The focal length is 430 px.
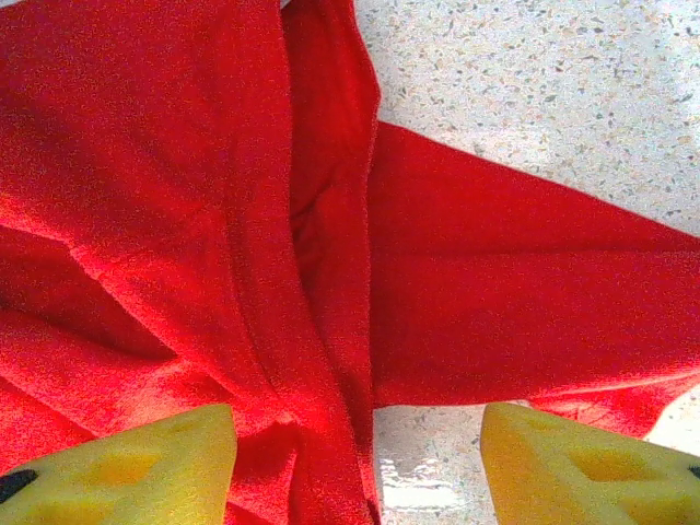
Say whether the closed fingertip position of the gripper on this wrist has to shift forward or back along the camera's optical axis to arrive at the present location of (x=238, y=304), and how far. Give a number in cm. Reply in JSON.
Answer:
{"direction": "forward", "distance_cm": 4.3}

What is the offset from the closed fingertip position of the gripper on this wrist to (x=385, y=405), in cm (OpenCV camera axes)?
(1.2, 1.8, 7.0)

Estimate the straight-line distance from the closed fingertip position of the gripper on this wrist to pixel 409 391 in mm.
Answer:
66

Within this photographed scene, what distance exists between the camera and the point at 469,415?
17.4 centimetres

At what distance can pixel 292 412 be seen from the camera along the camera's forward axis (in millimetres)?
145

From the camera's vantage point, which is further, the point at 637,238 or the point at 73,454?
the point at 637,238

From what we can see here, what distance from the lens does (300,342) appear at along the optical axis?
0.14 metres

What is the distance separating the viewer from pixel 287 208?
144 millimetres

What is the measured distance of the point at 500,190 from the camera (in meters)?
0.17

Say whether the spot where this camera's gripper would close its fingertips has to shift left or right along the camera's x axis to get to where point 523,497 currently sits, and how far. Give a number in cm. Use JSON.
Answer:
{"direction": "right", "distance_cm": 2.8}

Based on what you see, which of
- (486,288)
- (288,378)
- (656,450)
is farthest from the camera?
(486,288)

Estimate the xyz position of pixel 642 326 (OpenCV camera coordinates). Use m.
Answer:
(0.102, 0.021, 0.149)

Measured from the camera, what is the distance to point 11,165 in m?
0.15

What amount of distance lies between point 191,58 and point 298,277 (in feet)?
0.31

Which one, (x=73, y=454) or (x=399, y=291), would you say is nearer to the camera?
(x=73, y=454)

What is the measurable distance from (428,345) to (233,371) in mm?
69

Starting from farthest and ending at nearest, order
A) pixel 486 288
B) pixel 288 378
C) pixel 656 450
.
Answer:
pixel 486 288 > pixel 288 378 > pixel 656 450

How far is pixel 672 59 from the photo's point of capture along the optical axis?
17.2cm

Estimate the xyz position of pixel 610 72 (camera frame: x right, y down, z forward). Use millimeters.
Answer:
(106, -80, 174)

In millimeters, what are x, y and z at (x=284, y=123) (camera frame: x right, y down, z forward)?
(-24, -52, 153)

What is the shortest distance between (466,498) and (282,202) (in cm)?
13.8

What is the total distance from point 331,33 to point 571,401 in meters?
0.17

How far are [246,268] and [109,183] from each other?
0.209 ft

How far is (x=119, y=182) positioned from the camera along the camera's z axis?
155 millimetres

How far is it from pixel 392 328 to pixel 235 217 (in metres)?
0.07

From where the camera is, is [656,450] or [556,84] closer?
[656,450]

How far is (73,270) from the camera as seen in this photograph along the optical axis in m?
0.16
